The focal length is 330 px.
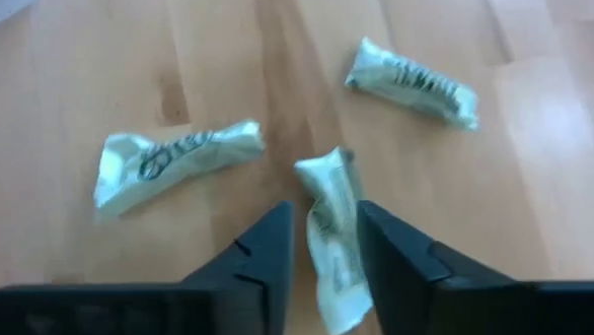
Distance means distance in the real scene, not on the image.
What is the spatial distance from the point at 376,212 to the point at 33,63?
127 mm

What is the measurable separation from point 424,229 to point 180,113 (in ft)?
0.339

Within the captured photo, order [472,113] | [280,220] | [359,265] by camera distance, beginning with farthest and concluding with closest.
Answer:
1. [472,113]
2. [359,265]
3. [280,220]

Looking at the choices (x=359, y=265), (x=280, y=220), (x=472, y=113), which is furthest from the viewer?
(x=472, y=113)

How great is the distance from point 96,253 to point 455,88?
0.478ft

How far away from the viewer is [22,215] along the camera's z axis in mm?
108

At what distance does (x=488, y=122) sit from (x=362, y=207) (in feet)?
0.268

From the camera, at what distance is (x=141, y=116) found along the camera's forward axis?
0.119m

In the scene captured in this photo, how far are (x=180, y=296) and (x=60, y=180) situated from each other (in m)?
0.103

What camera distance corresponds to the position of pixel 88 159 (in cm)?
11.4

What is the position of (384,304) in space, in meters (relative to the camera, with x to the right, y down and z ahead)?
(0.022, 0.035, 0.084)

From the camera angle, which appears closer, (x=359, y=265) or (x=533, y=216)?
(x=359, y=265)

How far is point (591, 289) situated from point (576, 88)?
163mm

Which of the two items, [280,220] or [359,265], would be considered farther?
[359,265]

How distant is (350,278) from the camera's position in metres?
0.112

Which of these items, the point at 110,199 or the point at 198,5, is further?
the point at 198,5

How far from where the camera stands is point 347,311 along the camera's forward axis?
0.110 metres

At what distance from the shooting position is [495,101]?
0.145 meters

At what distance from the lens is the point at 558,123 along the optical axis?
0.487 feet

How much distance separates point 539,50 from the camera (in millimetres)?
153

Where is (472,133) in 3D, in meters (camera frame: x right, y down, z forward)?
(0.076, -0.015, 0.140)

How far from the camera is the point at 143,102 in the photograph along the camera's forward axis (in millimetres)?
120

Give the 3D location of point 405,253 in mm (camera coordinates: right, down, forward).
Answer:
(24, 19, 71)
